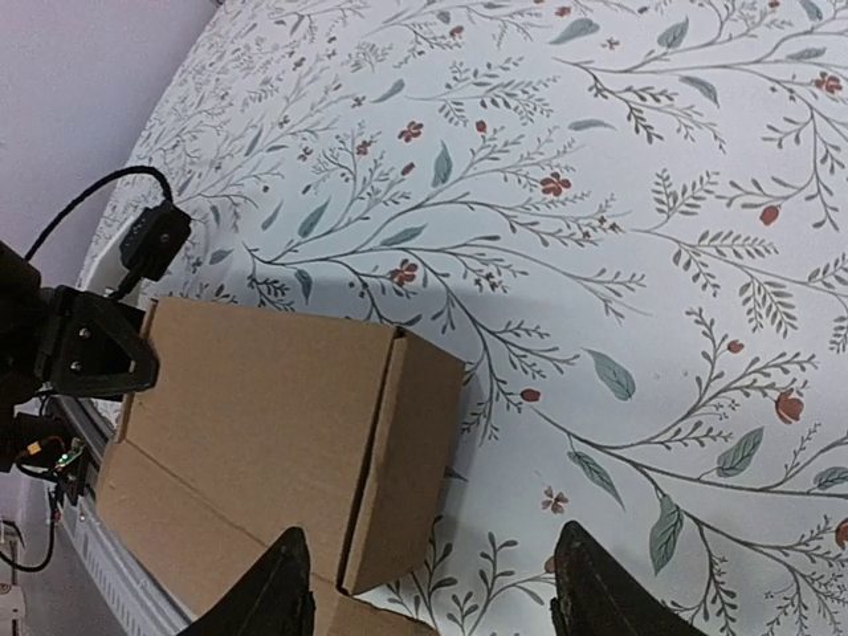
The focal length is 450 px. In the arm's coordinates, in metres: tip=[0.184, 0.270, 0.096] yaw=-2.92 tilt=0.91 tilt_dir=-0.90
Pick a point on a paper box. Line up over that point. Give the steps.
Paper box: at (265, 411)
Where the gripper would land: (538, 513)
Error right in the image ≈ -0.087 m
Error up in the image ≈ 0.042 m
Image right, in the arm's axes = (cos(yaw), sin(yaw)) = (cos(-2.92), sin(-2.92)) = (-0.976, -0.220)
Image up, in the arm's axes = (-sin(yaw), cos(yaw)) = (0.220, -0.976)
Move = error right × image right + error up × image up = -0.087 × (-0.976, -0.220) + 0.042 × (0.220, -0.976) = (0.094, -0.022) m
Target = tip + move = (0.184, 0.270) + (0.094, -0.022) = (0.278, 0.248) m
Length of the move = √(0.094² + (-0.022)²) = 0.097 m
Lined up to begin with (within 0.02 m)? 0.097 ≥ 0.02, so no
